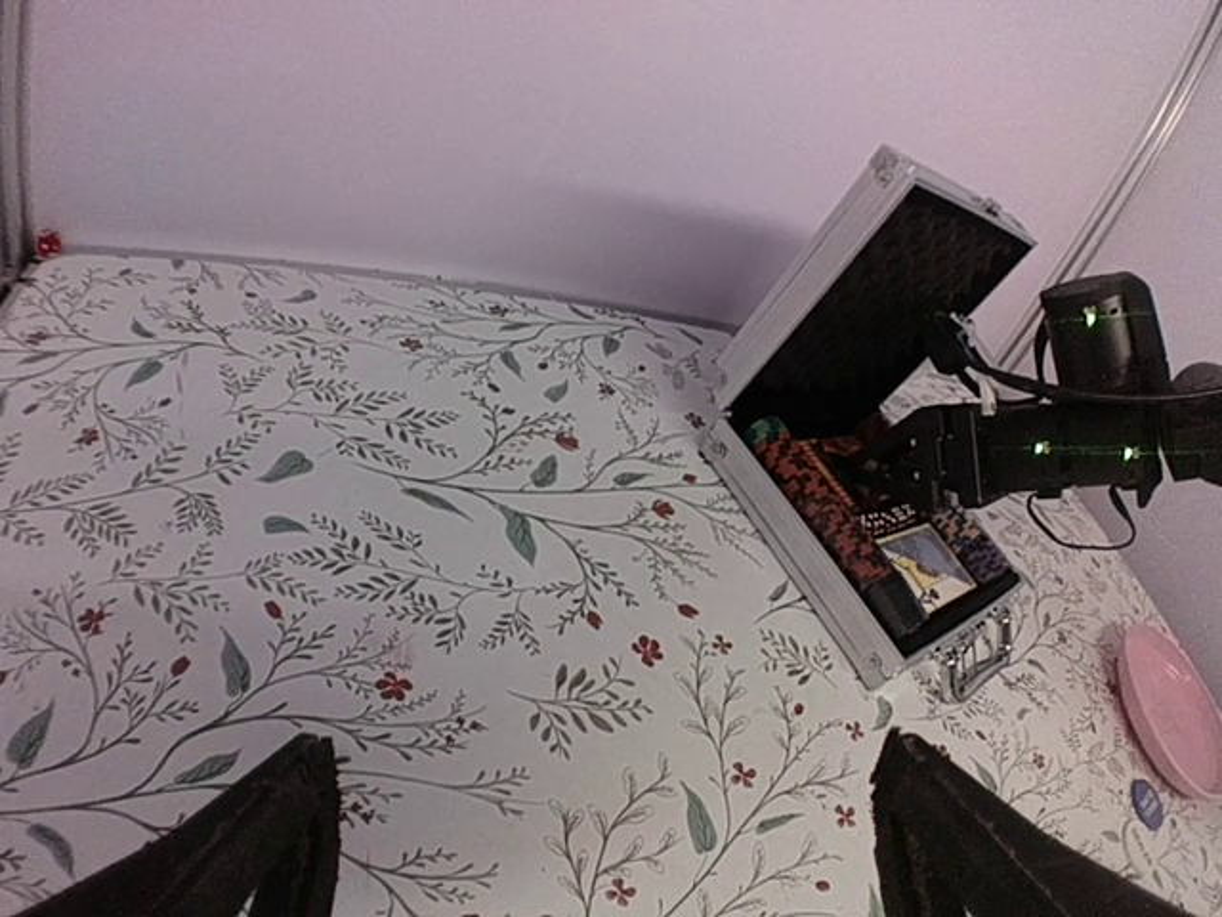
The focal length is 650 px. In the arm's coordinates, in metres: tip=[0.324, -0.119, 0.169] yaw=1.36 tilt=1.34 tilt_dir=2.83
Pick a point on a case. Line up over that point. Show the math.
Case: pixel (913, 247)
Where the gripper would land: (445, 912)
Error right in the picture ≈ 0.189 m
Error up in the picture ≈ 0.315 m
Picture right, in the arm's axes = (cos(yaw), sin(yaw)) = (cos(1.36), sin(1.36)) = (0.209, 0.978)
Picture up, in the arm's axes = (-sin(yaw), cos(yaw)) = (-0.978, 0.209)
Move = error right × picture right + error up × picture up = 0.189 × (0.209, 0.978) + 0.315 × (-0.978, 0.209) = (-0.269, 0.251) m
Goal = tip + move = (0.324, -0.119) + (-0.269, 0.251) = (0.055, 0.132) m
Length of the move = √((-0.269)² + 0.251²) = 0.368 m
Already lined up (within 0.02 m)? 0.368 ≥ 0.02, so no
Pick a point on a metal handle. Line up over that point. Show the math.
Metal handle: pixel (965, 669)
Where the gripper would land: (445, 912)
Error right in the picture ≈ 0.325 m
Error up in the picture ≈ 0.159 m
Picture right, in the arm's axes = (cos(yaw), sin(yaw)) = (cos(1.36), sin(1.36)) = (0.209, 0.978)
Picture up, in the arm's axes = (-sin(yaw), cos(yaw)) = (-0.978, 0.209)
Move = error right × picture right + error up × picture up = 0.325 × (0.209, 0.978) + 0.159 × (-0.978, 0.209) = (-0.088, 0.351) m
Goal = tip + move = (0.324, -0.119) + (-0.088, 0.351) = (0.236, 0.232) m
Length of the move = √((-0.088)² + 0.351²) = 0.362 m
Already lined up (within 0.02 m)? 0.362 ≥ 0.02, so no
